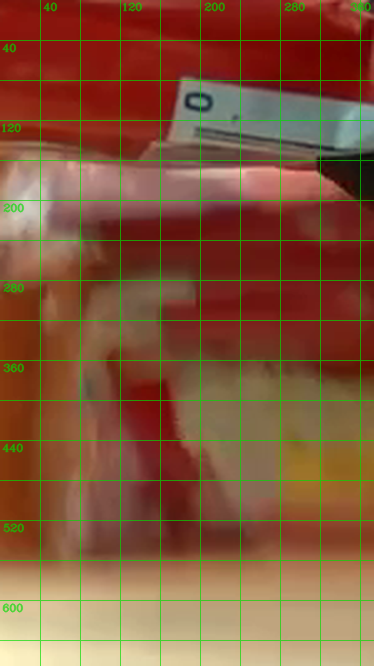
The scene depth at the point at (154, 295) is 21.2 centimetres.
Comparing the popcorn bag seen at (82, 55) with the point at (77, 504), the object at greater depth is the point at (77, 504).
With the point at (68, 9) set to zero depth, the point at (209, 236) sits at 13.6 centimetres.
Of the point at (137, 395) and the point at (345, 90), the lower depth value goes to the point at (345, 90).
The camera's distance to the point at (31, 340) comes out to 24.6 centimetres.
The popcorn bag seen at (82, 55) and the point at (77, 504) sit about 18.2 centimetres from each other.
